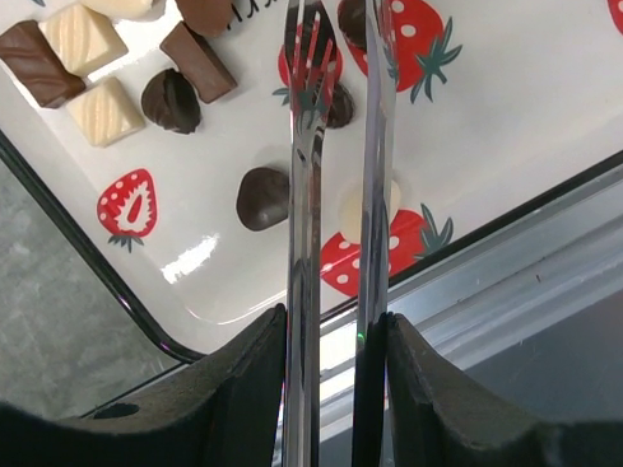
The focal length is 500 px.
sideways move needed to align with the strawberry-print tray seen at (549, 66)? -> right: 10.7 cm
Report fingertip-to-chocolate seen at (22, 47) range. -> around 19.6 cm
